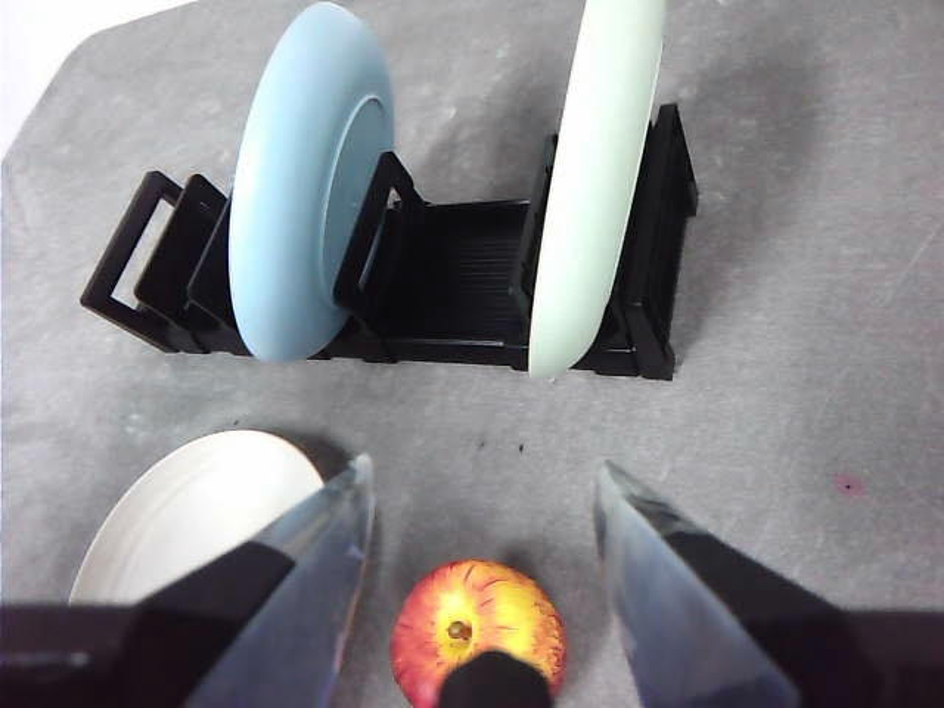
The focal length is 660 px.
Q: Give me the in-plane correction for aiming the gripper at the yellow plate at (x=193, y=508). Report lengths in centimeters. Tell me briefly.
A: It needs 19.0cm to the left and 18.2cm down.
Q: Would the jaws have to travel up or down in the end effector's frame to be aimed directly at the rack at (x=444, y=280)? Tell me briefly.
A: Go down.
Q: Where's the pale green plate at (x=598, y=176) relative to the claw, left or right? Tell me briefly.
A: For the pale green plate at (x=598, y=176), it's right.
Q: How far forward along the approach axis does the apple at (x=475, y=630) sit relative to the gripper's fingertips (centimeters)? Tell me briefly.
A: 10.0cm ahead.
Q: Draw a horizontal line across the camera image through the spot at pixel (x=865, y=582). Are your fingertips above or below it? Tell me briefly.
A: The fingertips appear above the spot at pixel (x=865, y=582) in the camera image.
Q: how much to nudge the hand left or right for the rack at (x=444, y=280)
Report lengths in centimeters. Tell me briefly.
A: Best guess: 2.5cm to the left.
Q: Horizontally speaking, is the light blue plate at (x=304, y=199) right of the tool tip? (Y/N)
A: N
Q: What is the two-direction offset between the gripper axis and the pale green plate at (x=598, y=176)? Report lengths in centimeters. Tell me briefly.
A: It's 3.8cm to the right and 4.7cm up.
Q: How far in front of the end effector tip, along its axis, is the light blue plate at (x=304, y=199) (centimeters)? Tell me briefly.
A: Approx. 19.0cm.
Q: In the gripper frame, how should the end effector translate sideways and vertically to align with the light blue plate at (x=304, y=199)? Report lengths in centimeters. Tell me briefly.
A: Shift 8.0cm to the left and 2.8cm up.
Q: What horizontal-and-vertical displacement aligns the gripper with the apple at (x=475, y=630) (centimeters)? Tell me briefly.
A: Shift it 0.3cm to the left and 13.5cm down.
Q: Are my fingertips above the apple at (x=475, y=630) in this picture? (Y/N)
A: Y.
